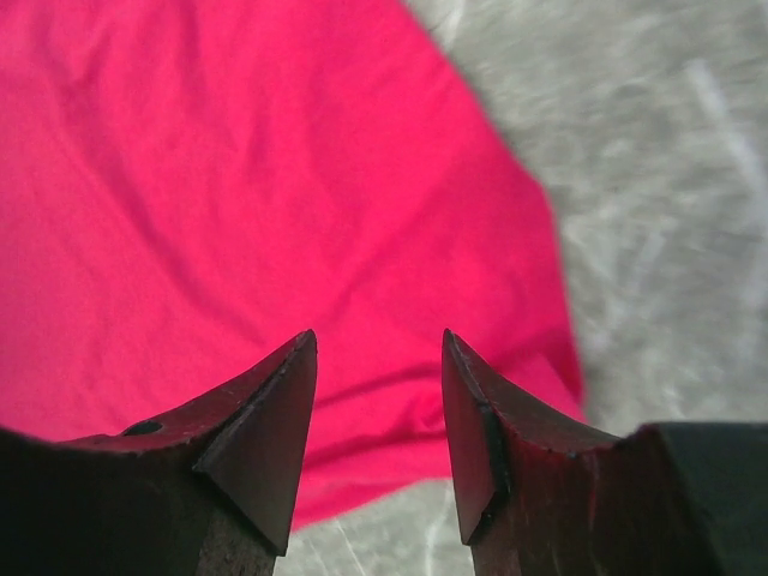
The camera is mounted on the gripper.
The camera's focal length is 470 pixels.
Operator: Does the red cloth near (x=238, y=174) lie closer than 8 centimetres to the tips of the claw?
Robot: No
